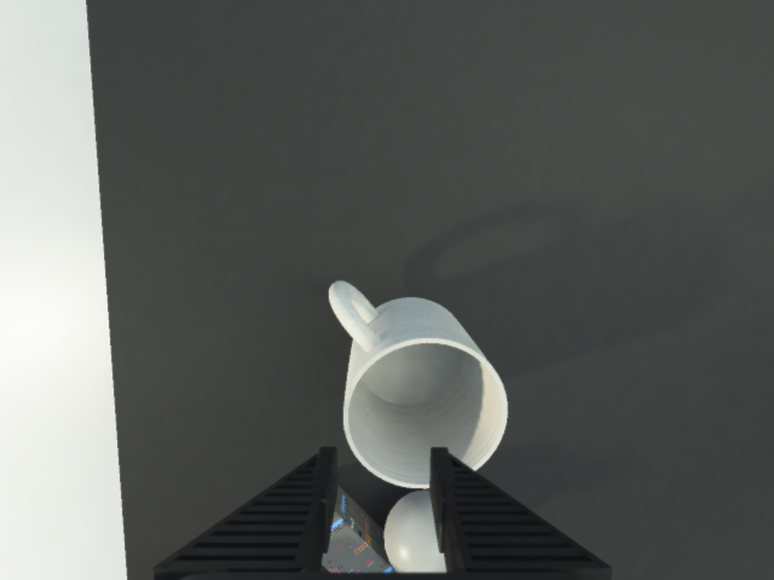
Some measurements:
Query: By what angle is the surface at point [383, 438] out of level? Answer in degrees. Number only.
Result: 89
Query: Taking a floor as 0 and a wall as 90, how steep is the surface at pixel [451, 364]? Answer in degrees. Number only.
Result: 0
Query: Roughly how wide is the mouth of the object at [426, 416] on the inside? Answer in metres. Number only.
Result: 0.075
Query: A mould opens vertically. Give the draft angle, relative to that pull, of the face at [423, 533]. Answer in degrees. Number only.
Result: 42
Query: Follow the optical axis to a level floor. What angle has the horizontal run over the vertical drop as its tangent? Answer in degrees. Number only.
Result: 13
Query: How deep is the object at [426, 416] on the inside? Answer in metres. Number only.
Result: 0.081
